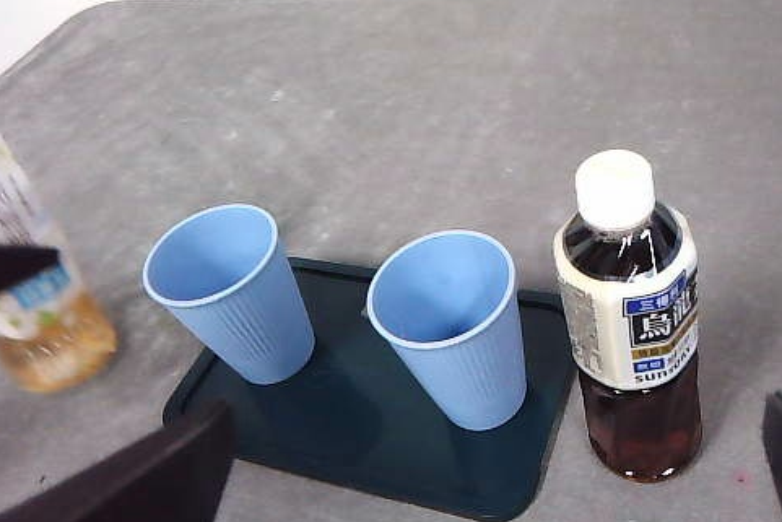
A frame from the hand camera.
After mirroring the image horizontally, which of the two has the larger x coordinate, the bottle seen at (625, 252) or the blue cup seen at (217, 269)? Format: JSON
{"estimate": "the blue cup"}
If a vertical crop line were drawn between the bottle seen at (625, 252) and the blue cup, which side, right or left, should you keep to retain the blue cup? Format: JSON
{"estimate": "left"}
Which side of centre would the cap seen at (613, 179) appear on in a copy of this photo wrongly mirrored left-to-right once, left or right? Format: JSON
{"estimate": "left"}
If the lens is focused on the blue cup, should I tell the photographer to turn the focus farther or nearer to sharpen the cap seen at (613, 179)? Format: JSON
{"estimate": "nearer"}
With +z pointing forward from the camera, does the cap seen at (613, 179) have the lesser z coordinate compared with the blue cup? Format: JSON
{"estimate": "yes"}
